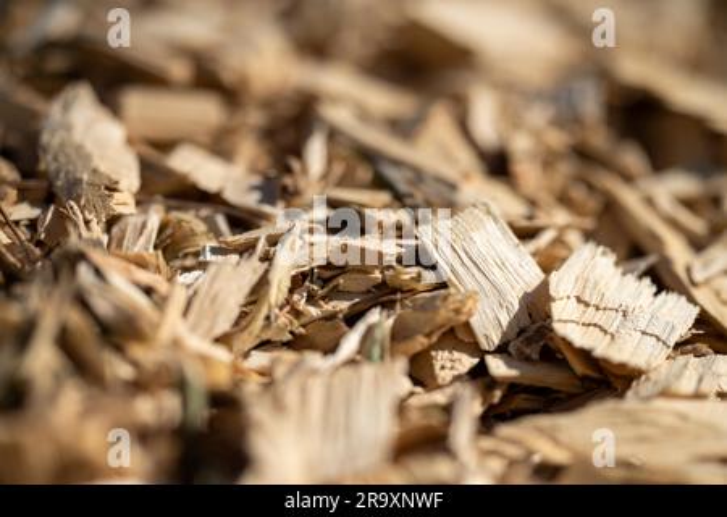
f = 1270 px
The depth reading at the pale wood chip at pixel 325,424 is 0.223m.
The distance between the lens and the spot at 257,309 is 0.255m.
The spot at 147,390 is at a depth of 0.225m.
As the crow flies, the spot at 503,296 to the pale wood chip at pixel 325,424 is 0.060m.
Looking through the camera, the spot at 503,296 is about 0.267m away.
